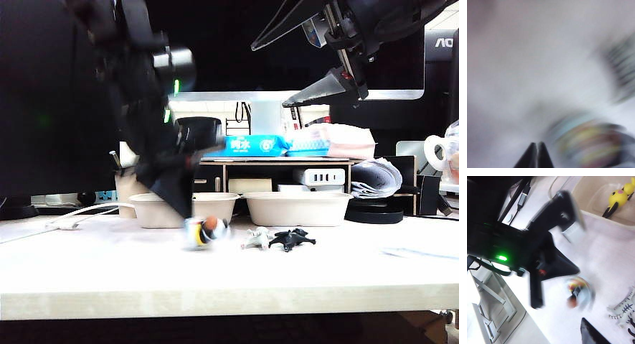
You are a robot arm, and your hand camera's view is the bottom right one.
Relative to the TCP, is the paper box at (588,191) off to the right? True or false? True
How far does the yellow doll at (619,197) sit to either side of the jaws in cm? 15.4 cm to the right
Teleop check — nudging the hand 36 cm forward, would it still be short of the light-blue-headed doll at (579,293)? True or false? False
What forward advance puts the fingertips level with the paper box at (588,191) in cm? 31.6 cm
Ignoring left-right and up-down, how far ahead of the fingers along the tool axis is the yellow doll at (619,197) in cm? 24.0 cm
